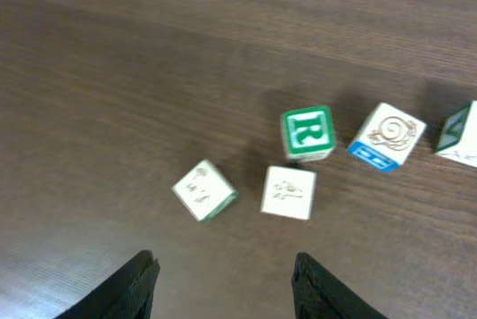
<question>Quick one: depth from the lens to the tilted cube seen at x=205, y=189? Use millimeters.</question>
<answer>195 millimeters.</answer>
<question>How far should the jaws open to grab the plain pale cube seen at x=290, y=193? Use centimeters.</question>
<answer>3.1 centimeters.</answer>
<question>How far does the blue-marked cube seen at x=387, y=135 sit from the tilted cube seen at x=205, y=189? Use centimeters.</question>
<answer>12.1 centimeters.</answer>
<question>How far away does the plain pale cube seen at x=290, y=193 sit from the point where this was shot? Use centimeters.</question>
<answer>18.5 centimeters.</answer>
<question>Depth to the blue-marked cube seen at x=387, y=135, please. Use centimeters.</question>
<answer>18.1 centimeters.</answer>
